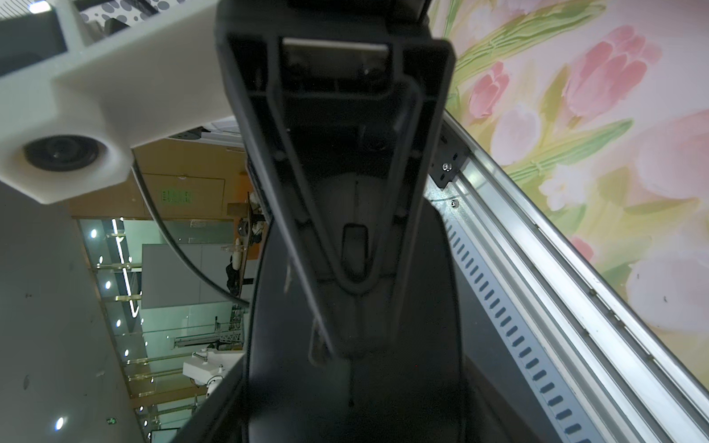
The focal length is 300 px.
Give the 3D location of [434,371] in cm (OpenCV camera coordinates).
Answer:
(2.1, 3.6, 8.0)

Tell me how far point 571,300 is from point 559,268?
29 millimetres

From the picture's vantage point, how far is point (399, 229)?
0.263ft

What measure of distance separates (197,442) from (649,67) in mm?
361

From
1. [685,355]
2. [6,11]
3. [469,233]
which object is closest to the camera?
[685,355]

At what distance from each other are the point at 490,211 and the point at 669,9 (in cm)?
22.4

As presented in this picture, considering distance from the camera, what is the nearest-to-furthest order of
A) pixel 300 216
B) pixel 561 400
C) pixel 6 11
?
pixel 300 216 → pixel 561 400 → pixel 6 11

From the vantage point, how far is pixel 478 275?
399 millimetres

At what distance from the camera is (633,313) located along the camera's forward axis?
0.258m

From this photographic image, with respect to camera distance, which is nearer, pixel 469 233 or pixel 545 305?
pixel 545 305

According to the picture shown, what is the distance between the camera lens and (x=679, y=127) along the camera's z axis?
8.91 inches

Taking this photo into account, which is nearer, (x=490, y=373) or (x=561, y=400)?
(x=561, y=400)

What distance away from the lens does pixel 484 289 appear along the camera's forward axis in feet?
1.285

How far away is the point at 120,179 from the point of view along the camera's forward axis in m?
0.122

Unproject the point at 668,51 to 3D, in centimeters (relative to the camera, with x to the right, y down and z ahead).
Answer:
(24.6, -12.5, 22.9)

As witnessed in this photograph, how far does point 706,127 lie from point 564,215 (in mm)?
114

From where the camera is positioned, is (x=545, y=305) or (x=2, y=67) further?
(x=545, y=305)

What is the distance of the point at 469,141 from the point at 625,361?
0.885 ft

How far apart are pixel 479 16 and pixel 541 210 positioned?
260 millimetres

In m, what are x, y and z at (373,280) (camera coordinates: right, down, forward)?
(0.004, 0.013, 0.075)

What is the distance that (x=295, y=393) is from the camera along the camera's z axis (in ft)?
0.252

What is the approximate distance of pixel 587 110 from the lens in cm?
28.1

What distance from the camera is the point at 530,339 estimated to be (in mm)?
337
